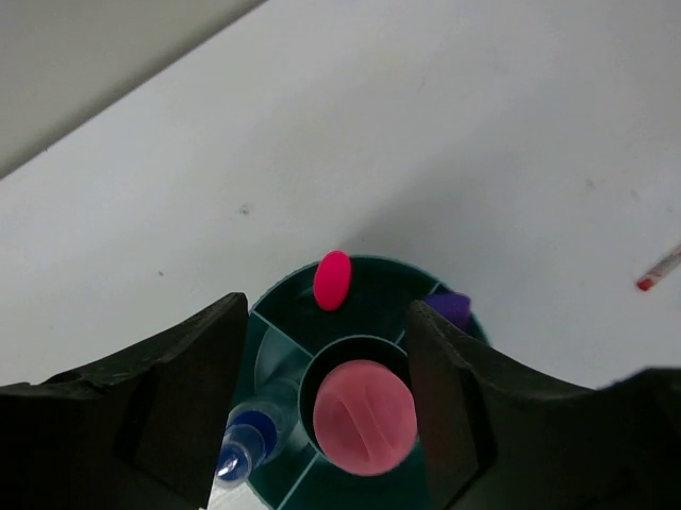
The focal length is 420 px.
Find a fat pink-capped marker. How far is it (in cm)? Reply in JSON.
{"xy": [334, 270], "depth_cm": 20.3}
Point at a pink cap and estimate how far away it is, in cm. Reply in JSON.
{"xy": [365, 411], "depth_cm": 16.1}
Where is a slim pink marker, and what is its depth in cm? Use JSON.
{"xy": [667, 265], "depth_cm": 32.4}
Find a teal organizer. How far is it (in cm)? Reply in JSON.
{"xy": [296, 337], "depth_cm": 22.5}
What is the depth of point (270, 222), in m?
0.333
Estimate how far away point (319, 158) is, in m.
0.341
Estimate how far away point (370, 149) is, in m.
0.342
